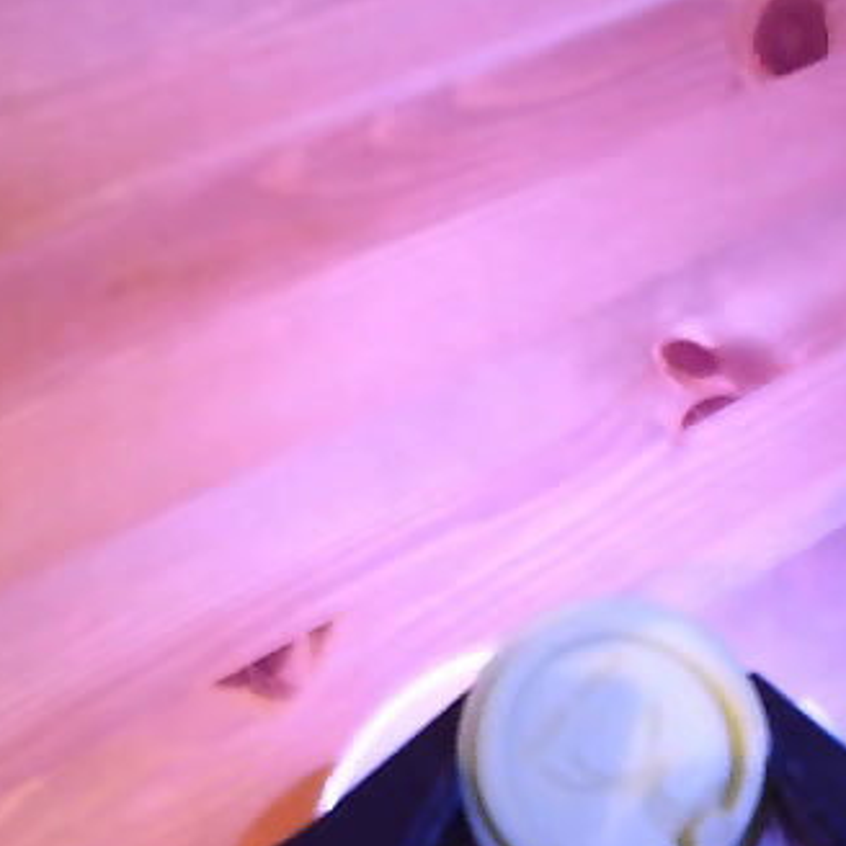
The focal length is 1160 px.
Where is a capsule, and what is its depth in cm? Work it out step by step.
Pixel: (615, 767)
Edge pixels: (460, 768), (764, 768)
Apparent size = 764 - 460 = 304 px
Real size ≈ 2.7 cm
Distance from the camera = focal length · real size / apparent size = 1160 · 2.7 / 304 = 10.3 cm
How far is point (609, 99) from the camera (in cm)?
37.9
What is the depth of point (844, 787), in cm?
9.8
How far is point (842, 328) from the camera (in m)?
0.351
